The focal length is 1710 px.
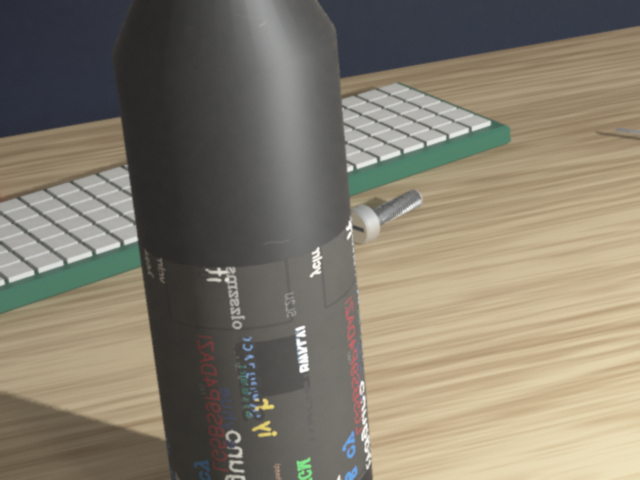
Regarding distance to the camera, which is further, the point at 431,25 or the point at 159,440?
the point at 431,25

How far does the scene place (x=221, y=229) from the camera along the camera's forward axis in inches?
25.83

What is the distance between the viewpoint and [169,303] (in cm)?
68.2

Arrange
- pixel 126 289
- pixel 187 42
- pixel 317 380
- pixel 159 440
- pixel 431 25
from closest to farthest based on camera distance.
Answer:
pixel 187 42 < pixel 317 380 < pixel 159 440 < pixel 126 289 < pixel 431 25

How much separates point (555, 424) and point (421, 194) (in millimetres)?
302

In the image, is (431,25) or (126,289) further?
(431,25)

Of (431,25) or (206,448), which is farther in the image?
(431,25)

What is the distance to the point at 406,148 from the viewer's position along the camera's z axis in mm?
1137

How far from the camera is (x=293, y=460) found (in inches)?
27.58

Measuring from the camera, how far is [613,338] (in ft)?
2.982

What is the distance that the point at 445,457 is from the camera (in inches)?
32.09

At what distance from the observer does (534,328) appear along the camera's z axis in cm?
92.7

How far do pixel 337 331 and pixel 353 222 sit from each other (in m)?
0.349

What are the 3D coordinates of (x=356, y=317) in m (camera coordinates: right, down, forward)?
(0.015, 0.032, 0.709)

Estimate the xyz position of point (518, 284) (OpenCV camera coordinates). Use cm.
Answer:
(11.3, 2.5, 97.7)

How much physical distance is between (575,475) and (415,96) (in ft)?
1.596

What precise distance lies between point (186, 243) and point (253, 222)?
1.13 inches

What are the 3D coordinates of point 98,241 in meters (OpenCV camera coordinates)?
(-0.134, 0.001, 1.039)

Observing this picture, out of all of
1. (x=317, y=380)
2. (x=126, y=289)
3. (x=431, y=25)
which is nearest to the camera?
(x=317, y=380)

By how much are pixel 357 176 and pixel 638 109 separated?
0.762 ft

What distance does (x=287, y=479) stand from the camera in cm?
70.3

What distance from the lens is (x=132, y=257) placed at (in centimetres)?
103.3

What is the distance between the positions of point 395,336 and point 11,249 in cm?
25.8
